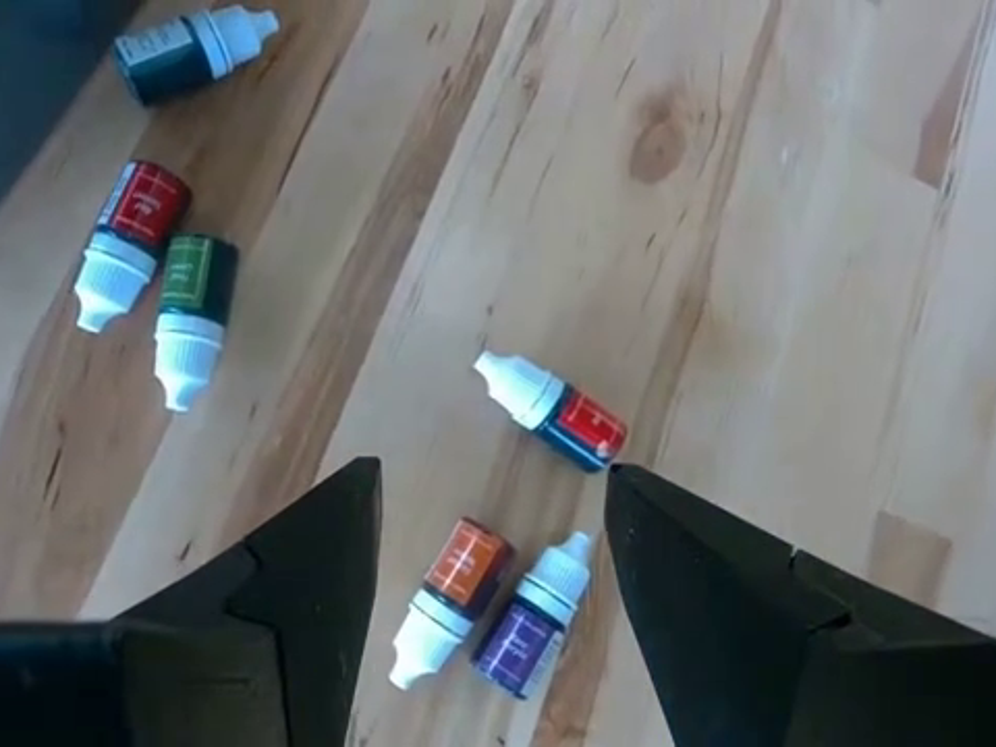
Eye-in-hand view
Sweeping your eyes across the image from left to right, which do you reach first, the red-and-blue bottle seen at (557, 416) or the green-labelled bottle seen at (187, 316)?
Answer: The green-labelled bottle.
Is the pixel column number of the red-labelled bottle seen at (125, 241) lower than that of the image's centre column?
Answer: Yes.
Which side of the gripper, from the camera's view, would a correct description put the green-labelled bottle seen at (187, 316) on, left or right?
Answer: Left.
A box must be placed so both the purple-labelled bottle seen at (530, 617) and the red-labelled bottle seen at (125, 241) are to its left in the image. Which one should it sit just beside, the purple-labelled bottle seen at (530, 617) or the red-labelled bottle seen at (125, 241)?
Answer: The purple-labelled bottle.
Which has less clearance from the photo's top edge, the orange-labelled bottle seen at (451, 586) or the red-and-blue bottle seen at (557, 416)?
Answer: The red-and-blue bottle.
